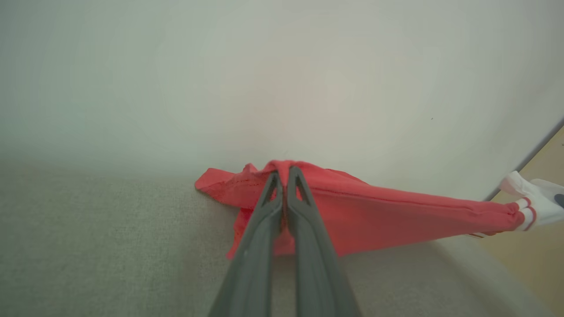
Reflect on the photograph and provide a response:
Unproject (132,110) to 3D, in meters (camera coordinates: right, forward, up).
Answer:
(-0.238, 0.327, 0.091)

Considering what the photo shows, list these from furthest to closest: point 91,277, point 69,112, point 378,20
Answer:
1. point 378,20
2. point 69,112
3. point 91,277

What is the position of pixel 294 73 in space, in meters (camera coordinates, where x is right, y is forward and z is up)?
(0.021, 0.383, 0.172)

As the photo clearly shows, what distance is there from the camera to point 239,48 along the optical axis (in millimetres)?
332

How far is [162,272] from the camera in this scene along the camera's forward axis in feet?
0.535

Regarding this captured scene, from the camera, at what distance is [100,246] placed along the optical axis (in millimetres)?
160

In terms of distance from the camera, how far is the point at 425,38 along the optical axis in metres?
0.435

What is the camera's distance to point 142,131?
0.348 m

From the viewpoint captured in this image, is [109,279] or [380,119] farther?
[380,119]

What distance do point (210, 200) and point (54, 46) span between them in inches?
11.38

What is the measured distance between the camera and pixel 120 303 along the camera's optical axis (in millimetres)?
134

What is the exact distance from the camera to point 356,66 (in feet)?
1.365

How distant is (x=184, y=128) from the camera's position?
1.213 ft

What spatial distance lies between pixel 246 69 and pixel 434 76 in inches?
17.86

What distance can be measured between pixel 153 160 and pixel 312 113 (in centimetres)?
32.0

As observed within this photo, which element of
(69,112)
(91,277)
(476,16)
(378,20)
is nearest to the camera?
(91,277)

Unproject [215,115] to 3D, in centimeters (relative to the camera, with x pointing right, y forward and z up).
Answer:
(-12.1, 37.6, 9.3)

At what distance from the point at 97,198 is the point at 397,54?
1.808 ft

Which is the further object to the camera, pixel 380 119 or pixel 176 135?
pixel 380 119

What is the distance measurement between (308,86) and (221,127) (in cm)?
18.3

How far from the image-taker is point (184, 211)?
233 mm

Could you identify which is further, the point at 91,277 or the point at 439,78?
the point at 439,78

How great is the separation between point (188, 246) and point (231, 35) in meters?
0.303
